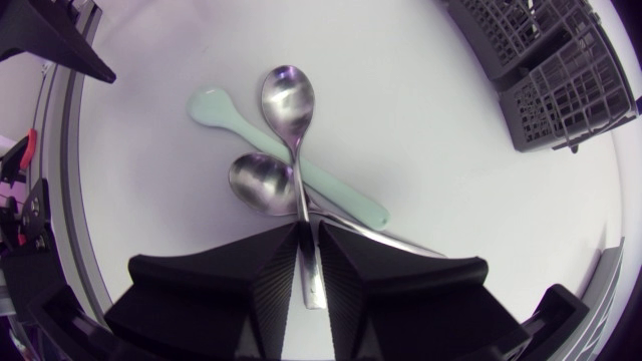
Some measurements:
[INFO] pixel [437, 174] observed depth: 112 mm
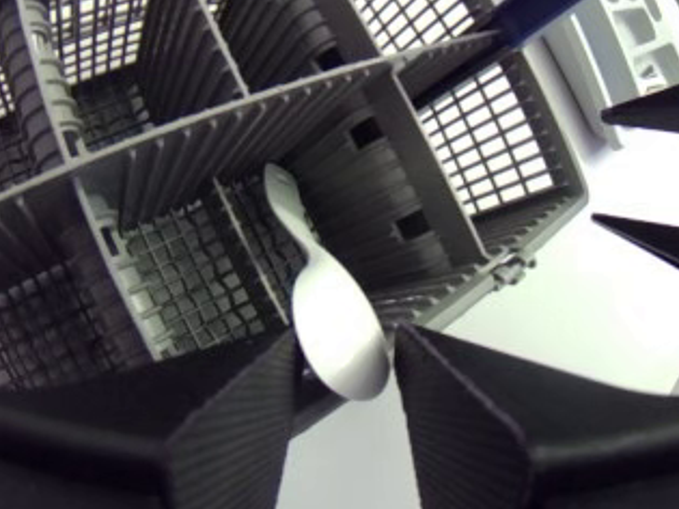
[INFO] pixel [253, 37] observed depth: 181 mm
